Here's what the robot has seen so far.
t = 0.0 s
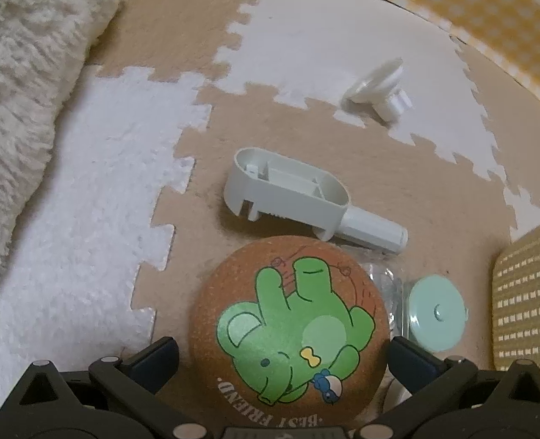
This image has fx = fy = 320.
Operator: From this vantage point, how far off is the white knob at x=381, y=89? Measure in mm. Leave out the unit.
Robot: 203
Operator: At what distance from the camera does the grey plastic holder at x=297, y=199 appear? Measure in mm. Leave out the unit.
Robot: 154
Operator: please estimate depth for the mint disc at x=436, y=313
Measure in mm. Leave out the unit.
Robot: 167
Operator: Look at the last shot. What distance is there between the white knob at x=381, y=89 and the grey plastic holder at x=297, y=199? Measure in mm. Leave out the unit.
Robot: 118
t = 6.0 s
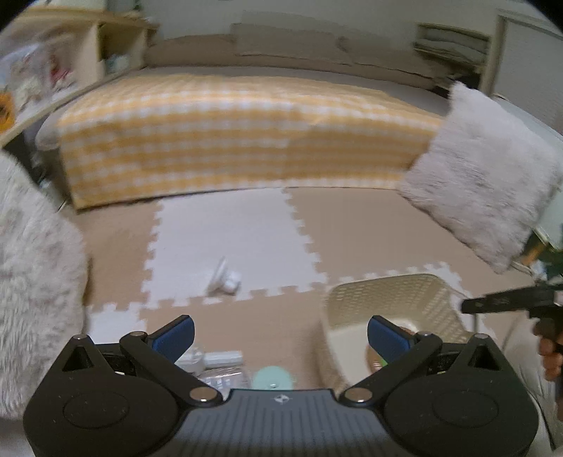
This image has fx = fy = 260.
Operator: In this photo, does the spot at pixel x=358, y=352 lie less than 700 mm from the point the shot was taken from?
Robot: yes
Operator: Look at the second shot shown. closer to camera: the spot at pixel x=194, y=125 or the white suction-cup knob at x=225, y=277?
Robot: white suction-cup knob at x=225, y=277
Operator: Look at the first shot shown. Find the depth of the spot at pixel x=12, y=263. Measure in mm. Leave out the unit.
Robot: 139
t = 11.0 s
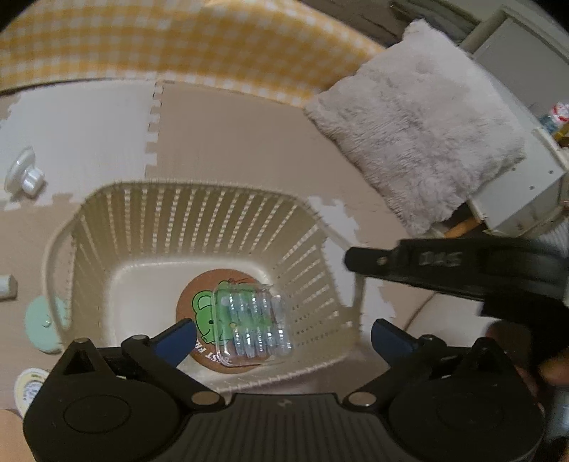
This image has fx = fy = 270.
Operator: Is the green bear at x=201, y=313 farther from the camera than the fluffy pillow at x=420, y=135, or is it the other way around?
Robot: fluffy pillow
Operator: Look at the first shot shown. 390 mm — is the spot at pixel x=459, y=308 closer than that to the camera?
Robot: yes
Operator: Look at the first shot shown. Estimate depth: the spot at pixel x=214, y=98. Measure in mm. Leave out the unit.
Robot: 212
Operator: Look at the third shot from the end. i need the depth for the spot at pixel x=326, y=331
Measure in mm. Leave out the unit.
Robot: 127
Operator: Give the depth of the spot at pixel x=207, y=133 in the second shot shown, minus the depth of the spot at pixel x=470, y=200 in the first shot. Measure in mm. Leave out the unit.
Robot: 222
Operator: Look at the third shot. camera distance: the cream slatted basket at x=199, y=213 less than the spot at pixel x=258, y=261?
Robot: yes
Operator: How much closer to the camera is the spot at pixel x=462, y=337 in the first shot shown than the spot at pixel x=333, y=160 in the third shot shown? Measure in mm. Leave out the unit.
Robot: 289
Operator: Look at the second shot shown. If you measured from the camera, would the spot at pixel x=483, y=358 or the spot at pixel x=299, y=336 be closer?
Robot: spot at pixel x=483, y=358
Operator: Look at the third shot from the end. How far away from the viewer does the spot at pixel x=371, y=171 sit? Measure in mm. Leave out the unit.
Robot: 214
